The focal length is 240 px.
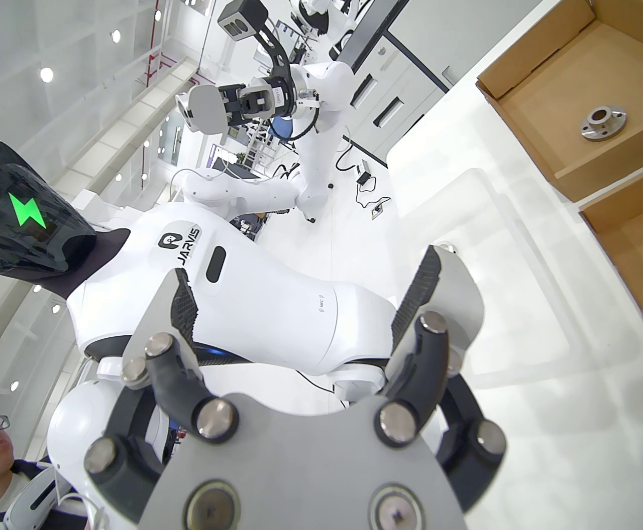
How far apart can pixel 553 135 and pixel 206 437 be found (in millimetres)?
569

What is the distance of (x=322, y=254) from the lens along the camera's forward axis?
262.6 cm

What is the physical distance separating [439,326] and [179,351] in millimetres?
82

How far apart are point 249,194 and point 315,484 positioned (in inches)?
23.29

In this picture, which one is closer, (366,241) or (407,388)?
(407,388)

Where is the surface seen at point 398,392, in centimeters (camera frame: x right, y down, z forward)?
(2.3, 3.5, 6.1)

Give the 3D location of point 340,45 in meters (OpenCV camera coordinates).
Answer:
(0.248, -1.588, 1.710)

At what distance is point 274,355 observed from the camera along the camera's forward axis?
46.2 centimetres

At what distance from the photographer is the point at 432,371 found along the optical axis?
0.063m

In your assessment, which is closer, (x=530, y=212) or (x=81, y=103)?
(x=530, y=212)

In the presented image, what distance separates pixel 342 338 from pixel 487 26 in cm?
101.5

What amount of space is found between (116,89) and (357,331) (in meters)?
6.537

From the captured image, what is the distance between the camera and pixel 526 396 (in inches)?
11.12

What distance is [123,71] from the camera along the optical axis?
4463 millimetres

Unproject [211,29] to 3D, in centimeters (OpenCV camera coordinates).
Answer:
(-191.8, -457.8, 455.0)

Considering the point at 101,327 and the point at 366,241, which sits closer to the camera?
the point at 101,327

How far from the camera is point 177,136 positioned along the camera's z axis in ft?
17.457

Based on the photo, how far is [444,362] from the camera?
6.5 centimetres

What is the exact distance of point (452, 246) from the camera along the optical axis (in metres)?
0.449

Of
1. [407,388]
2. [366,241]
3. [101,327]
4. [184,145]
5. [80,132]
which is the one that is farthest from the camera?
[184,145]

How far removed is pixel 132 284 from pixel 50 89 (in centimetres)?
537.4

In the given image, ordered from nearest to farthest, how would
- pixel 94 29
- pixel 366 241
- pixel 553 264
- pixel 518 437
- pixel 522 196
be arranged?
1. pixel 518 437
2. pixel 553 264
3. pixel 522 196
4. pixel 366 241
5. pixel 94 29

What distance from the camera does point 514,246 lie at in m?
0.360
